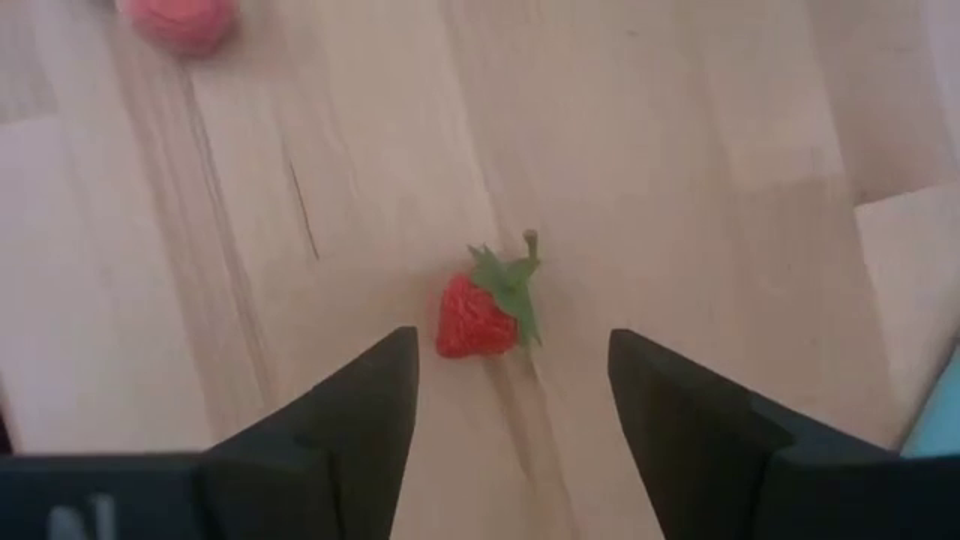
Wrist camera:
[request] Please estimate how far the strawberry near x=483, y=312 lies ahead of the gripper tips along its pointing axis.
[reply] 4.7cm
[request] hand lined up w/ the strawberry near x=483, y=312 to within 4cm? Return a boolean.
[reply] true
